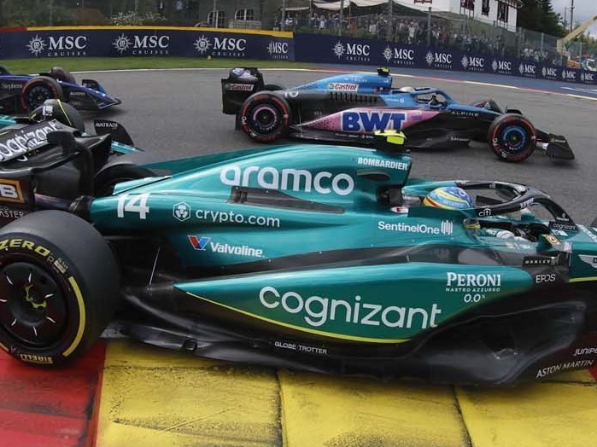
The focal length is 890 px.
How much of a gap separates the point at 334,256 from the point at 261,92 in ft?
25.6

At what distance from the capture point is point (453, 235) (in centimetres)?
612

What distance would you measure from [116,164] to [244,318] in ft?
6.91

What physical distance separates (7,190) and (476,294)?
3.44m

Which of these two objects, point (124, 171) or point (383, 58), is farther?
point (383, 58)

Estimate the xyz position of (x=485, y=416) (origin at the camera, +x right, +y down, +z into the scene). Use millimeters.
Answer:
(1209, 1246, 5650)

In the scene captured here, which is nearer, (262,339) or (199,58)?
(262,339)

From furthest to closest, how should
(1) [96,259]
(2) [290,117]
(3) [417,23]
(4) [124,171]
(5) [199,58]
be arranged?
(3) [417,23]
(5) [199,58]
(2) [290,117]
(4) [124,171]
(1) [96,259]

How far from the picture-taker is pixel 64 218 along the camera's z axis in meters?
5.59

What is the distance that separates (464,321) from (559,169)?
8161mm

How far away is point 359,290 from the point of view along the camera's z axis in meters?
5.57

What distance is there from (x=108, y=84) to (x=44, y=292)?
50.3 ft

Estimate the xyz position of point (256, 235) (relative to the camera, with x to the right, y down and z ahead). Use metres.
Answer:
(-0.28, 0.08, 6.06)

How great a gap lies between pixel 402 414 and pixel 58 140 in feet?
11.5

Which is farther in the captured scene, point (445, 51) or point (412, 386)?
point (445, 51)

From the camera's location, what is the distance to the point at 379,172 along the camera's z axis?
632 centimetres

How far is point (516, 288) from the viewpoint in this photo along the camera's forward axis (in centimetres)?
575

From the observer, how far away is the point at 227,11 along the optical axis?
1185 inches

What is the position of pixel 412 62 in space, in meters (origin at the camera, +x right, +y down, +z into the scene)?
(3.97, -5.58, 30.66)

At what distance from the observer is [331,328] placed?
565cm

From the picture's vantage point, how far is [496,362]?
5.80 meters

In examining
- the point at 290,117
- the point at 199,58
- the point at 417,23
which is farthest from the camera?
the point at 417,23

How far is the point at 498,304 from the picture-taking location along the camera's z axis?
5.85m
